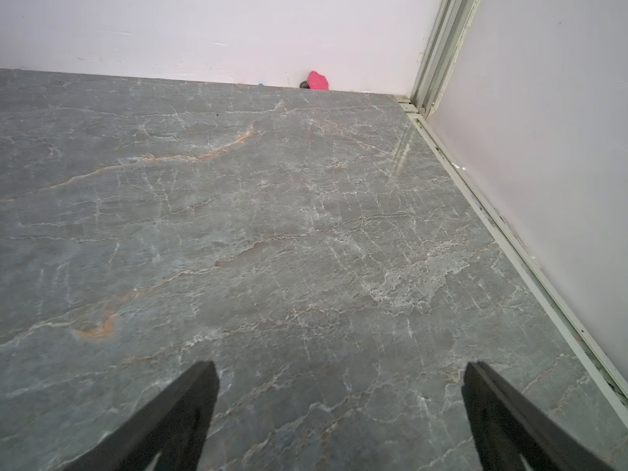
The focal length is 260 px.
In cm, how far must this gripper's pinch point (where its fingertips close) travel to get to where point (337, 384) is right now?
7.0

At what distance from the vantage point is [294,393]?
153 mm

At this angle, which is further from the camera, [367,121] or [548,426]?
[367,121]

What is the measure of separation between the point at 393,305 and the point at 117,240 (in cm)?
20.4

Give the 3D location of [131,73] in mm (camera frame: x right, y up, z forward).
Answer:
(-225, 188, 345)

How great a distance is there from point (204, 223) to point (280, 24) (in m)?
0.276

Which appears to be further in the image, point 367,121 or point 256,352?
point 367,121

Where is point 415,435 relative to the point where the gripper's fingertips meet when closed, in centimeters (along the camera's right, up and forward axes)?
(4.8, -5.5, 4.9)

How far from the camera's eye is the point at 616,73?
199 millimetres

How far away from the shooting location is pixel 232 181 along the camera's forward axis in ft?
0.824

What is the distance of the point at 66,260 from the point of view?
7.43 inches

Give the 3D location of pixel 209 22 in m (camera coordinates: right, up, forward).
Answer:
(-0.125, 0.240, 0.326)

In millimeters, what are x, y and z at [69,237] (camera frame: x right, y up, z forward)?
(-169, -1, 200)

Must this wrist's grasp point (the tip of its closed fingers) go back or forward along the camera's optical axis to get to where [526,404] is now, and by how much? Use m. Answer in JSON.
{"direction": "back", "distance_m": 0.028}

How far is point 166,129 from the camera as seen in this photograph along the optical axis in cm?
28.6

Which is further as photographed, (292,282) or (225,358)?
(292,282)

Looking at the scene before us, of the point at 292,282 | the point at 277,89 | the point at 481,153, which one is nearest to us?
the point at 292,282

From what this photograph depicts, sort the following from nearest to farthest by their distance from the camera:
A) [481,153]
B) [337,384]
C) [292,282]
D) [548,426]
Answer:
[548,426], [337,384], [292,282], [481,153]

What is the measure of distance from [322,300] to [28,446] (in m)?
0.153

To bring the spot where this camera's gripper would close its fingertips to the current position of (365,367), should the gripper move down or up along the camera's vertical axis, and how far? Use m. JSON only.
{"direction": "down", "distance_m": 0.028}

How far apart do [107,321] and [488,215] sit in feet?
1.093

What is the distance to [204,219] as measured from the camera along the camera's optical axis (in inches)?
8.70

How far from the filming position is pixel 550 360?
0.576 feet

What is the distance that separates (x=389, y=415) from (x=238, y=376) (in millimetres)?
88

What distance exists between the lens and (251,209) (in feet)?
0.761

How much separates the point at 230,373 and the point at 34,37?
40.4 cm

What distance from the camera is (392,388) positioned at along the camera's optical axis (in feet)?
0.517
